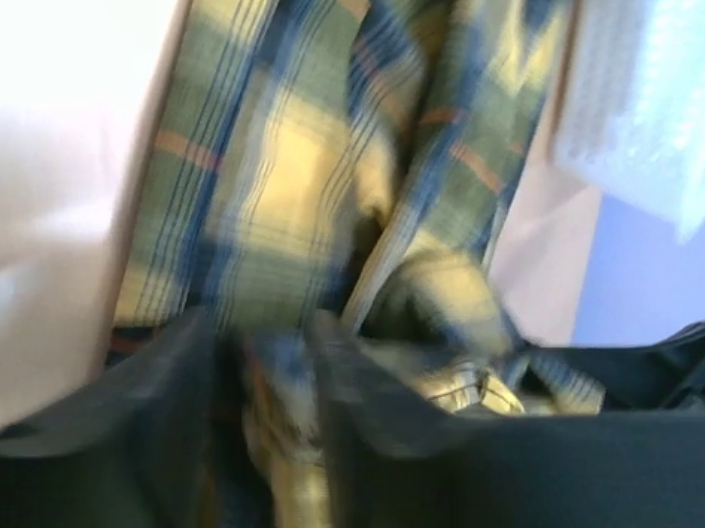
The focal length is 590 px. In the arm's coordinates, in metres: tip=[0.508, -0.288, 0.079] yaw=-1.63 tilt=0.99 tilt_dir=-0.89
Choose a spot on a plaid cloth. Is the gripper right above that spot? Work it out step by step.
Plaid cloth: at (374, 33)
Where the gripper would land: (164, 284)
Gap right in the image ≈ 0.103 m
Gap up in the image ≈ 0.075 m
Image right, in the arm's axes = (cos(yaw), sin(yaw)) = (cos(-1.63), sin(-1.63)) = (-0.059, -0.998)
Image up, in the arm's axes = (-sin(yaw), cos(yaw)) = (0.998, -0.059)
Move = gap right × image right + gap up × image up = 0.103 × (-0.059, -0.998) + 0.075 × (0.998, -0.059) = (0.069, -0.107) m
New position = tip + move = (0.508, -0.288) + (0.069, -0.107) = (0.577, -0.395) m
Length of the move = √(0.069² + (-0.107)²) = 0.127 m
Lined up (within 0.02 m)? 0.127 ≥ 0.02, so no
